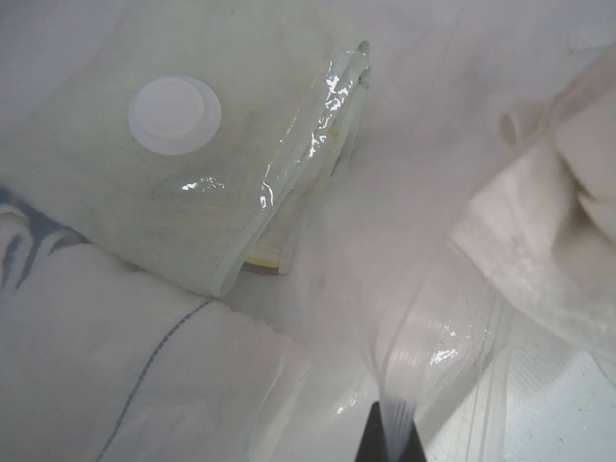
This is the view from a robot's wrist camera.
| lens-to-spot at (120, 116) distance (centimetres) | 23.2 |
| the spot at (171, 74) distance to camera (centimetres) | 24.0 |
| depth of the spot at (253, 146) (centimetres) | 21.3 |
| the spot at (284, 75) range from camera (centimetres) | 22.6 |
